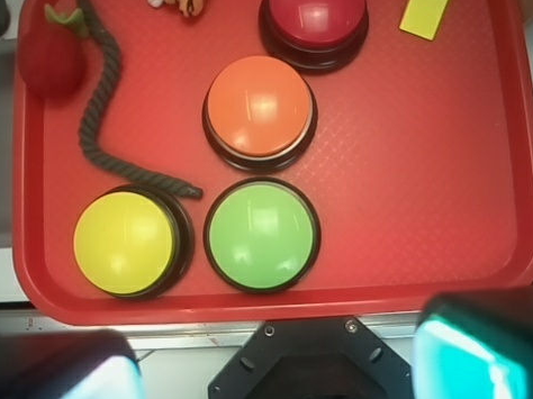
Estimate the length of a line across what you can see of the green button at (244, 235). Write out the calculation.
Actual size ~ 7.8 cm
Edges: (205, 235), (318, 235)
Size in pixels = 318 - 205 = 113 px
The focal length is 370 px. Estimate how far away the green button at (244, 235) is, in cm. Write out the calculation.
Distance = focal length * actual size / size in pixels = 370 * 7.8 / 113 = 25.5 cm
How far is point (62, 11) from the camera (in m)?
0.291
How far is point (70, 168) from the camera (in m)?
0.284
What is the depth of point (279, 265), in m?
0.251
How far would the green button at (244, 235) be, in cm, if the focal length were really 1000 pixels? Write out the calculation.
Distance = focal length * actual size / size in pixels = 1000 * 7.8 / 113 = 69.0 cm
